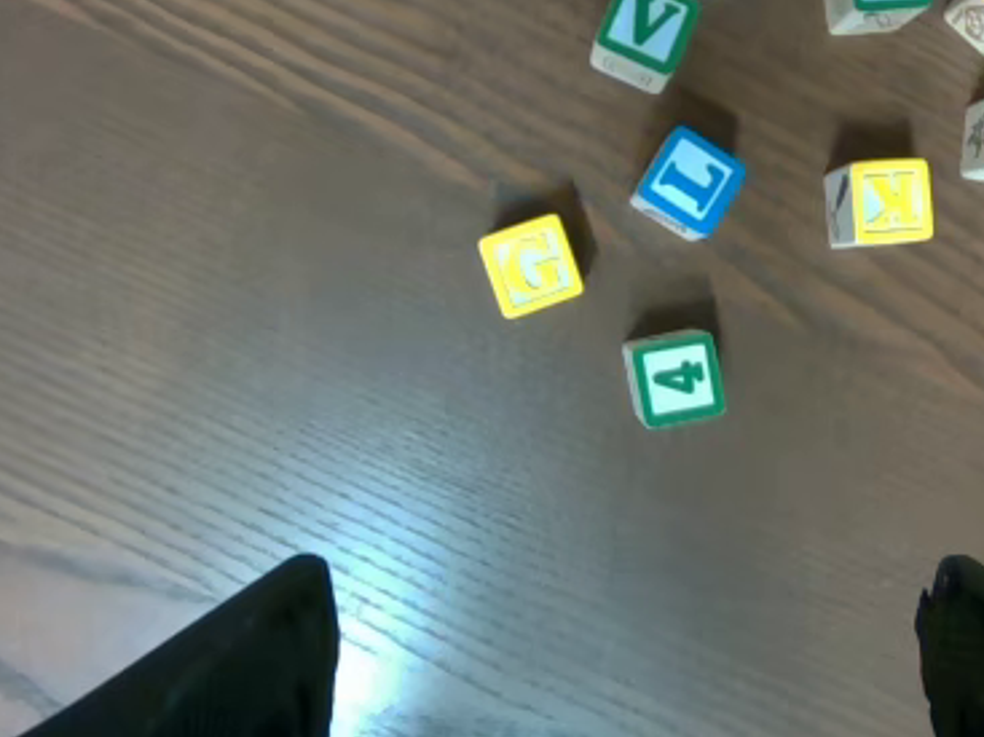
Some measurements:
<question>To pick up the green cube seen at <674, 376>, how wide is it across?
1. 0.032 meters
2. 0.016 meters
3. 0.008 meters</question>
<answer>1</answer>
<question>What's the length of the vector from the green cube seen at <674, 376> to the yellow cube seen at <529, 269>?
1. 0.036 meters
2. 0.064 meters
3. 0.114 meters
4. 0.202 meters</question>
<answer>2</answer>
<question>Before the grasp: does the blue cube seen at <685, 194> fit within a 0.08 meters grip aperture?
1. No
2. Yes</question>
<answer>2</answer>
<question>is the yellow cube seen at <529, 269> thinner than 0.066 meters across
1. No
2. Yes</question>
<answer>2</answer>
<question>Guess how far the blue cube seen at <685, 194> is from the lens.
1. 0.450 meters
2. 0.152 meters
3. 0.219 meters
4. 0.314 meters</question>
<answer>4</answer>
